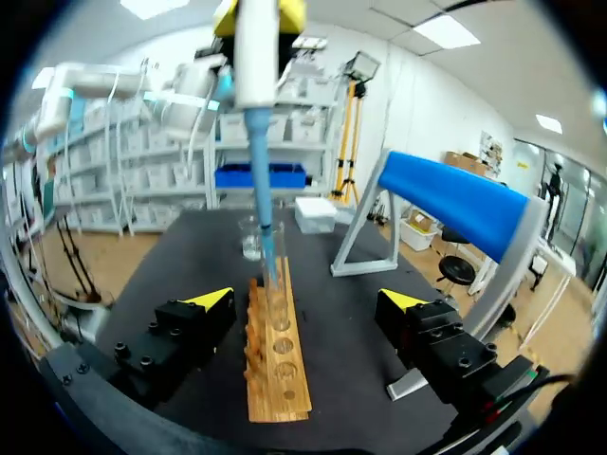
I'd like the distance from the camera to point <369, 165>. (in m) 2.463 meters
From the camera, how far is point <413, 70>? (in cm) 196.4 centimeters
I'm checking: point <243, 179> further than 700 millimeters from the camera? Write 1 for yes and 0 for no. 1
